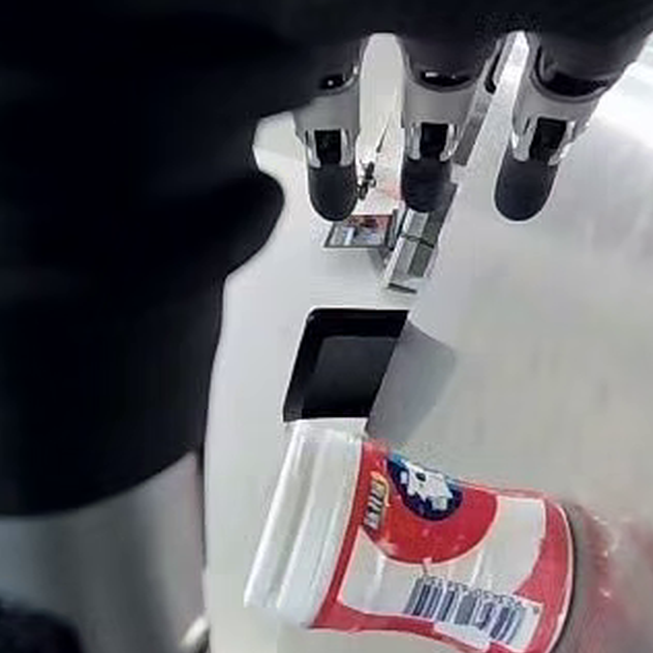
the gum tub @ (x=424, y=561) - width ... 5 cm
